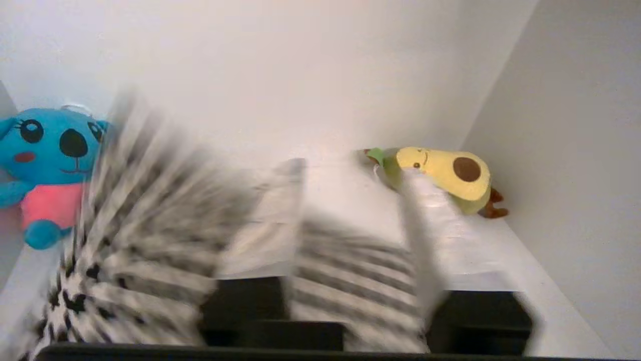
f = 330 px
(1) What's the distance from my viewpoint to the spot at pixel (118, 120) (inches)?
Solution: about 17.6 in
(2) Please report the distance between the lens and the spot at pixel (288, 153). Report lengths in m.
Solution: about 0.577 m
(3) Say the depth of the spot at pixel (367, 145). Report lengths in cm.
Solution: about 62.8 cm
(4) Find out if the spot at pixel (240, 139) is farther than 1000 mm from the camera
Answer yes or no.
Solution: no
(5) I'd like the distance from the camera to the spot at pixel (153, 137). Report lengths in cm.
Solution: about 47.6 cm
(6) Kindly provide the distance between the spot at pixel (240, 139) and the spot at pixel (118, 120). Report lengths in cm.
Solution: about 17.1 cm
